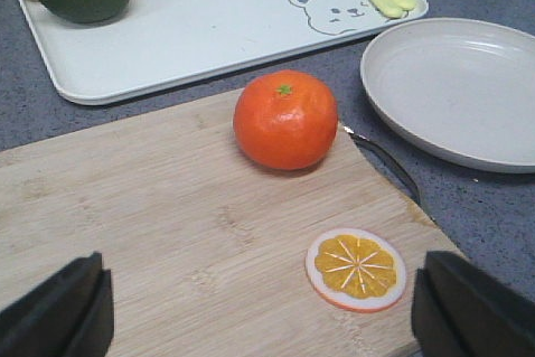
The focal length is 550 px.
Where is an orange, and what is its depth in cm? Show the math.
Location: (287, 107)
Edge pixels: (233, 119), (337, 119)
Apparent size = 337 - 233 = 104 px
Actual size: about 6.9 cm
Distance from the camera = focal length * actual size / apparent size = 550 * 6.9 / 104 = 36.5 cm
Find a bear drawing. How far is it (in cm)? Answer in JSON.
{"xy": [338, 11], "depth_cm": 57.1}
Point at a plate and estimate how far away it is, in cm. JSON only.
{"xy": [488, 96], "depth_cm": 47.4}
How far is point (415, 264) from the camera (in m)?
0.328
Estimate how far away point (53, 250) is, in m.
0.322
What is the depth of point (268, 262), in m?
0.323
